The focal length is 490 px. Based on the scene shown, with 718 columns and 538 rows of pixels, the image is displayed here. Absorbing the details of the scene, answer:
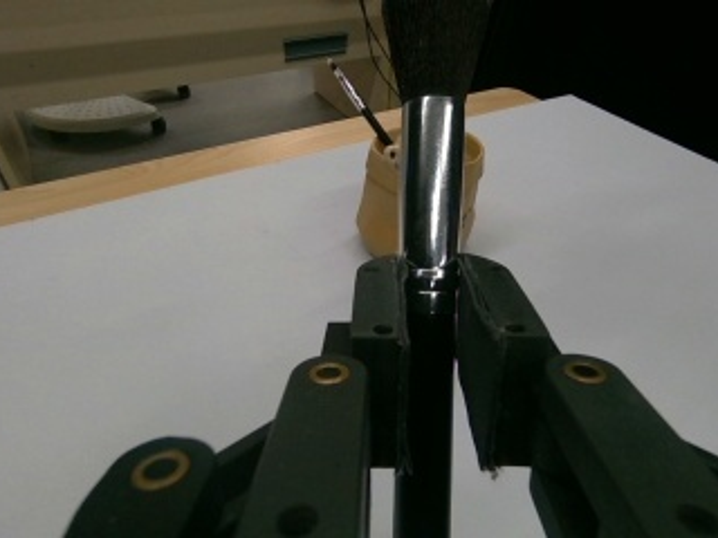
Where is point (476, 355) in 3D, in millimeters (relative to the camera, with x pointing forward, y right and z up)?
(82, 20, -15)

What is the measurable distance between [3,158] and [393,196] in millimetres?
1363

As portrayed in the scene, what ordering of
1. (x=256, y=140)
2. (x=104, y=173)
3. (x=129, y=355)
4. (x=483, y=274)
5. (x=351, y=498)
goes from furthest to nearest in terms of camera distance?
1. (x=256, y=140)
2. (x=104, y=173)
3. (x=129, y=355)
4. (x=483, y=274)
5. (x=351, y=498)

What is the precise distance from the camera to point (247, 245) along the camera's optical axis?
36.6cm

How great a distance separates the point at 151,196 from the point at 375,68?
1.392 meters

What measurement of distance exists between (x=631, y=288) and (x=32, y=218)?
0.477 meters

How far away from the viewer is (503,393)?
0.075 m

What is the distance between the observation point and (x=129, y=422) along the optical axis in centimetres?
25.2

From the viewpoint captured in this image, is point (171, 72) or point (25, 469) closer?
point (25, 469)

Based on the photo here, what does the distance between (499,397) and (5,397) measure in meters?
0.284

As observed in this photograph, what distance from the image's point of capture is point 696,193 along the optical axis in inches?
17.13

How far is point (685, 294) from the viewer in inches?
13.00

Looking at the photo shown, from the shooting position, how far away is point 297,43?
1.505 metres

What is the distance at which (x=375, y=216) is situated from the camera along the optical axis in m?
0.333

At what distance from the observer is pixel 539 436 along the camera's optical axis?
74 mm

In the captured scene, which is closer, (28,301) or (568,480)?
(568,480)

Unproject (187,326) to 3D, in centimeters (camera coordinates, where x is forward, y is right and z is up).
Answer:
(30.4, -10.5, -3.5)
